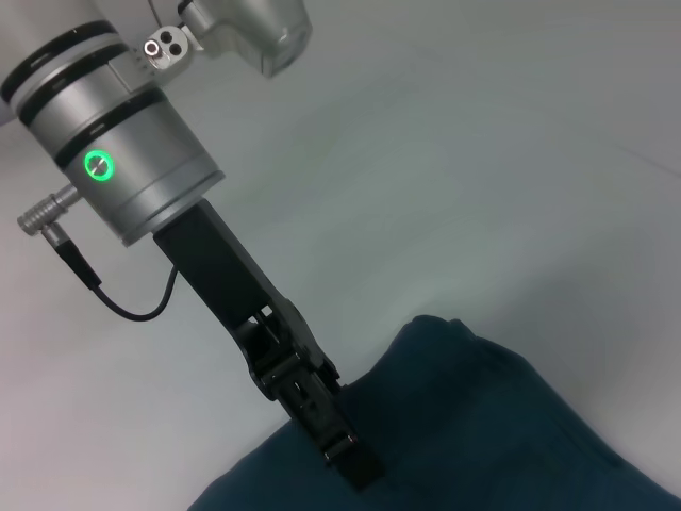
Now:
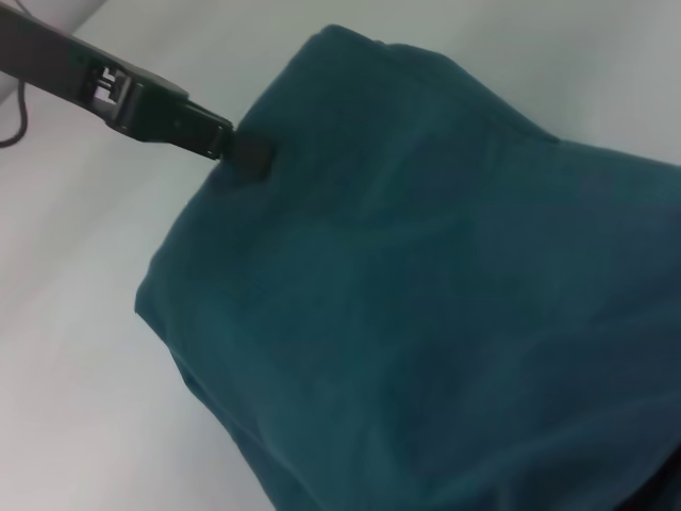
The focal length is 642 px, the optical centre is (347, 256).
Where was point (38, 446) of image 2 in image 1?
[95, 418]
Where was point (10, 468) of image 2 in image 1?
[64, 430]
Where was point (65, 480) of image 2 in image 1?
[116, 457]
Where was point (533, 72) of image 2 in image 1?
[586, 246]
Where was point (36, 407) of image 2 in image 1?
[98, 382]
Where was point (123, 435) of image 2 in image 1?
[175, 435]
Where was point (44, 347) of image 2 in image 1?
[112, 329]
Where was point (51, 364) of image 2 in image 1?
[117, 348]
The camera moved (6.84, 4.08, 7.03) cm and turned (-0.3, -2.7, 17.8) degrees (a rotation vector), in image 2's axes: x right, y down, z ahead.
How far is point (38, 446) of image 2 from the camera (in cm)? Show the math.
Match in image 1: (95, 418)
Lens distortion: small
With the camera's turn undone = (95, 418) rotated by (0.3, 2.7, -17.8) degrees = (189, 476)
Parallax in x = 189 − 38 = 151 px
Pixels from centre = 189 − 347 = -158 px
Depth = (focal length × move right − pixels from centre × move ahead) / parallax = (642 × 6.84 − (-158) × 7.03) / 151 = (4391.28 − (-1110.74)) / 151 = 5502.02 / 151 = 36.4 cm
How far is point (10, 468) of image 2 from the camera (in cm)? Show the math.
Match in image 1: (64, 430)
Lens distortion: small
With the camera's turn undone = (64, 430) rotated by (0.3, 2.7, -17.8) degrees = (164, 496)
Parallax in x = 164 − 10 = 154 px
Pixels from centre = 164 − 347 = -183 px
Depth = (focal length × move right − pixels from centre × move ahead) / parallax = (642 × 6.84 − (-183) × 7.03) / 154 = (4391.28 − (-1286.49)) / 154 = 5677.77 / 154 = 36.9 cm
